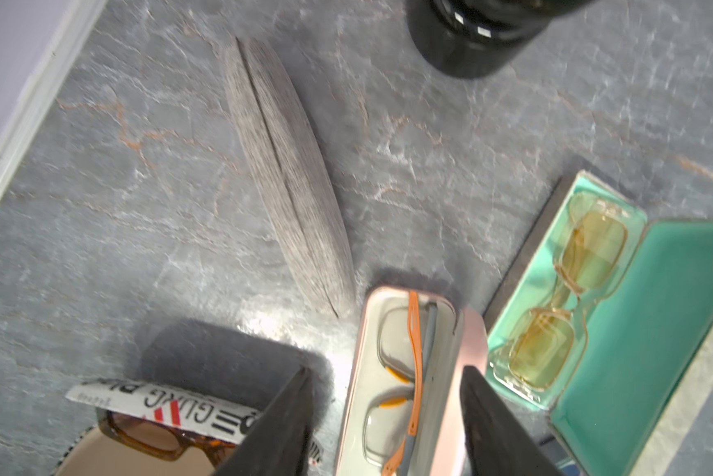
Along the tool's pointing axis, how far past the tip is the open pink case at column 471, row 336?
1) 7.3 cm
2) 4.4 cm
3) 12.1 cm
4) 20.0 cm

2)

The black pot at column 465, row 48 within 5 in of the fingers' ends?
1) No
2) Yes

1)

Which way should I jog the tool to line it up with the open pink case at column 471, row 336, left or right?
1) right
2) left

1)

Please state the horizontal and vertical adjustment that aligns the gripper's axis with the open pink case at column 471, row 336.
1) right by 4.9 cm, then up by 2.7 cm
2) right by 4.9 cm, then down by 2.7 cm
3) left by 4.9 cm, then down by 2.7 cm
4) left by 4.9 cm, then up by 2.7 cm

2)

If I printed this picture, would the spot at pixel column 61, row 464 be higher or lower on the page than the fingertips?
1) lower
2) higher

1)

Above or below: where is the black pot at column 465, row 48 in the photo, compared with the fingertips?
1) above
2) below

1)

